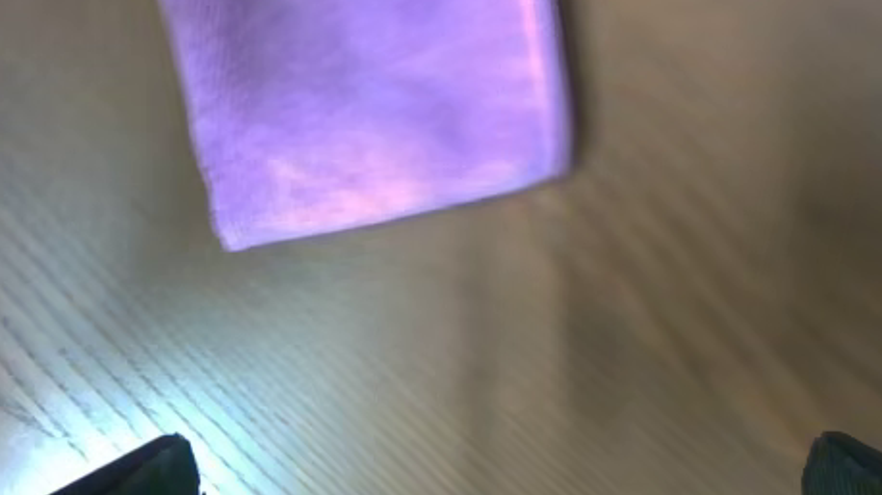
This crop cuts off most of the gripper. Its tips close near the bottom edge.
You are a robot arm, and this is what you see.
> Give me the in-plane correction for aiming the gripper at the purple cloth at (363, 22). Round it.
2 inches to the left, then 2 inches up
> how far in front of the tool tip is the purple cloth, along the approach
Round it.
7 inches
